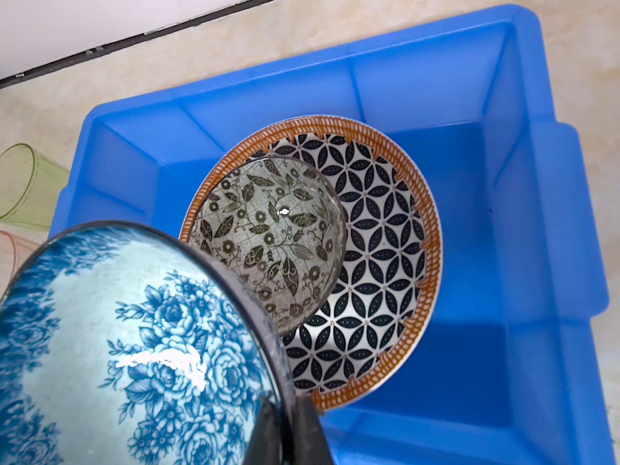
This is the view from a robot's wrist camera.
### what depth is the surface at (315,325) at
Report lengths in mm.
251 mm.

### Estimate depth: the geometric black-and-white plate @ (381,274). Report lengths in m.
0.245 m.

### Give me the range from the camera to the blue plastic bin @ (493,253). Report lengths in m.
0.255 m.

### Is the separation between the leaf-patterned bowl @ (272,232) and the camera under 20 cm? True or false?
False.

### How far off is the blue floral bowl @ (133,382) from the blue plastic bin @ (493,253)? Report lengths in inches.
9.6 in.

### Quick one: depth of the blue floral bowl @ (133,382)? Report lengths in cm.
14.3 cm.

